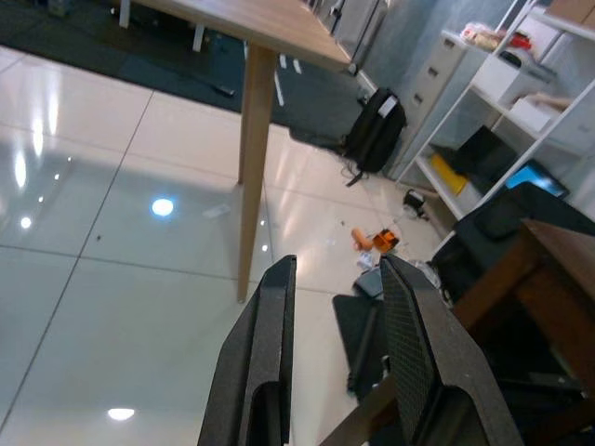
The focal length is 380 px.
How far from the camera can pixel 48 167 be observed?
3.768 ft

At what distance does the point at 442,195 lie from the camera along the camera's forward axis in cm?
169.4

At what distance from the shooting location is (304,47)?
2.081 feet

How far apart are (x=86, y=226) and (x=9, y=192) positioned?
225 mm

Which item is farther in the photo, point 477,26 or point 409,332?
point 477,26

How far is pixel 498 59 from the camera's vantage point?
1.521 m

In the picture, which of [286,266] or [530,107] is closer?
[286,266]

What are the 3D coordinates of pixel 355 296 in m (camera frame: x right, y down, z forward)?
(0.186, 0.252, 1.203)

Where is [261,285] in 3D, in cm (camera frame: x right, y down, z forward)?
(-0.9, 1.7, 9.3)

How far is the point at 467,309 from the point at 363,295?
0.733 m

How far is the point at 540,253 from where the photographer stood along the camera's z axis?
418mm

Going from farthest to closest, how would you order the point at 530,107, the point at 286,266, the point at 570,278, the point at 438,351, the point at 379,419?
the point at 530,107 → the point at 379,419 → the point at 570,278 → the point at 286,266 → the point at 438,351

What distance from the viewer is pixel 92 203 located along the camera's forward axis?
43.40 inches

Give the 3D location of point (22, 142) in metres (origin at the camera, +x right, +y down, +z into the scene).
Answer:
(-0.877, -0.241, 1.194)

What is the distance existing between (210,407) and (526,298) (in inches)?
17.94

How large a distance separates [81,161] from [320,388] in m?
1.022

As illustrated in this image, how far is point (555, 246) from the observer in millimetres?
422

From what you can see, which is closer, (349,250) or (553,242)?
(553,242)

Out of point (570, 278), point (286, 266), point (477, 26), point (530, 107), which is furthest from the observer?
point (477, 26)

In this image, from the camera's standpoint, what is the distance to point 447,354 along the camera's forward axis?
0.073 meters

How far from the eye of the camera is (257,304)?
8.6 cm

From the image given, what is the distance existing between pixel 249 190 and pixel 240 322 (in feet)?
2.592

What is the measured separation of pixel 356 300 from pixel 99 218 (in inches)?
31.72
